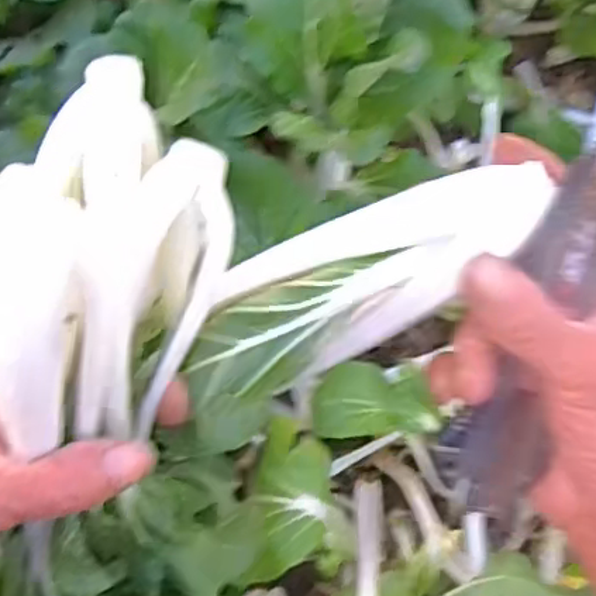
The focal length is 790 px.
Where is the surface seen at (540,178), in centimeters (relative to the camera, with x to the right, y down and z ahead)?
(8.6, -4.3, 27.7)

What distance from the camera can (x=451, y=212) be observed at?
281 millimetres

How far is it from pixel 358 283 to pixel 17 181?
0.129 metres

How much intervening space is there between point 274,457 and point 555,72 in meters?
0.618

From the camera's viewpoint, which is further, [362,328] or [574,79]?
[574,79]

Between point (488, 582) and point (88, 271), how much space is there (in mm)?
485

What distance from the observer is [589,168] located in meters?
0.269

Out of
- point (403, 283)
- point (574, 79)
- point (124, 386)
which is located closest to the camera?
point (124, 386)

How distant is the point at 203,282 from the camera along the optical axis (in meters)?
0.266

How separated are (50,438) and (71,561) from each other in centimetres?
5.1

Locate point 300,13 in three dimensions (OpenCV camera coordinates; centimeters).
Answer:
(0.2, -23.7, 65.1)

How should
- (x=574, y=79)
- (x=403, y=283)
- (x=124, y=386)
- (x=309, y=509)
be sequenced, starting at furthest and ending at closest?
(x=574, y=79) → (x=309, y=509) → (x=403, y=283) → (x=124, y=386)

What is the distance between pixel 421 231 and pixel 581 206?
2.21 inches

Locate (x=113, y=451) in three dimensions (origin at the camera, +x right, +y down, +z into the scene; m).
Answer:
(-0.060, 0.050, 0.265)

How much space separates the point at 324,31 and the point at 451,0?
0.422 feet

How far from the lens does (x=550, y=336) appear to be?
0.255 m

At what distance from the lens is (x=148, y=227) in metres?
0.235

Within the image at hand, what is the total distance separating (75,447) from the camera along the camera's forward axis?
0.259 metres

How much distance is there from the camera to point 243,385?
291 millimetres

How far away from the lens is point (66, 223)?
0.211 m

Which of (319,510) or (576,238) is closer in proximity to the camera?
(576,238)

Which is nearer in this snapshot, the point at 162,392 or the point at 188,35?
the point at 162,392

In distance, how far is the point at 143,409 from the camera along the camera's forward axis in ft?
0.928
